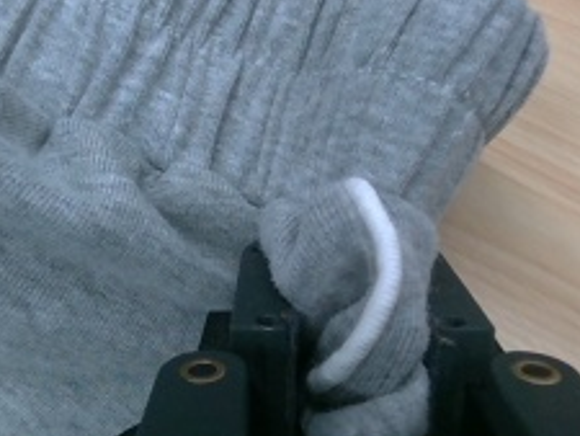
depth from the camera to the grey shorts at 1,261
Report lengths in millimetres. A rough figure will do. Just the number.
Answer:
94
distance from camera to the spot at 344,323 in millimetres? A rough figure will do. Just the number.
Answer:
78
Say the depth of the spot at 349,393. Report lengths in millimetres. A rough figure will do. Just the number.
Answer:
76
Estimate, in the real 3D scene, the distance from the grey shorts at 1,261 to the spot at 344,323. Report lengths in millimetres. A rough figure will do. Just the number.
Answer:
59
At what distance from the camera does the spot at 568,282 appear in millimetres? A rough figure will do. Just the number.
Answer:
118
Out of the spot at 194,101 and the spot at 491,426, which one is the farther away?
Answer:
spot at 194,101
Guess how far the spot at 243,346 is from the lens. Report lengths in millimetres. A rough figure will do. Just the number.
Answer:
73
